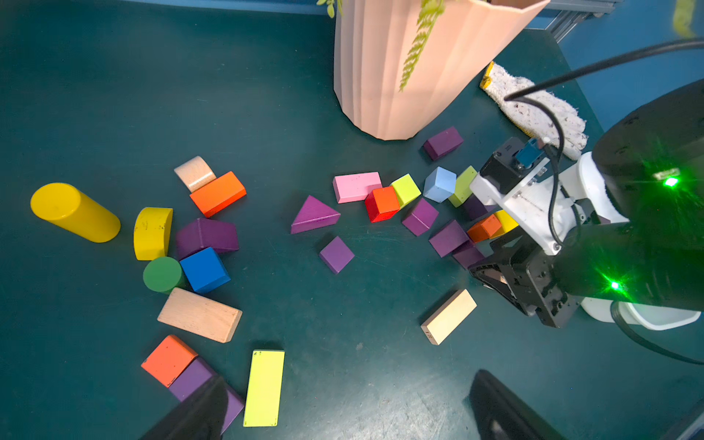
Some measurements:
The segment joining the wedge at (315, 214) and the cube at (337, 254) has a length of five centimetres.
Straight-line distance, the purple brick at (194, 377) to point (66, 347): eleven centimetres.
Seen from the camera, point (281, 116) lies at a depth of thirty-two centimetres.
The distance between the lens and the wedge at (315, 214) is twenty-seven centimetres.
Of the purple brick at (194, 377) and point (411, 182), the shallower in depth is the purple brick at (194, 377).
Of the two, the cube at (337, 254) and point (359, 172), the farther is point (359, 172).
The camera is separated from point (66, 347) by twenty-one centimetres.
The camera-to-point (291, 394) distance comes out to twenty-five centimetres.
